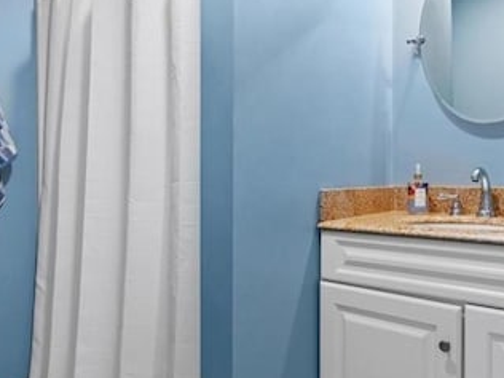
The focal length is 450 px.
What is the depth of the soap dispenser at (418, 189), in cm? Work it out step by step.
Endpoints: (418, 164), (418, 213)
Real size ≈ 19.2 cm
Apparent size = 213 − 164 = 49 px
Distance from the camera = focal length × real size / apparent size = 450 × 19.2 / 49 = 176.3 cm
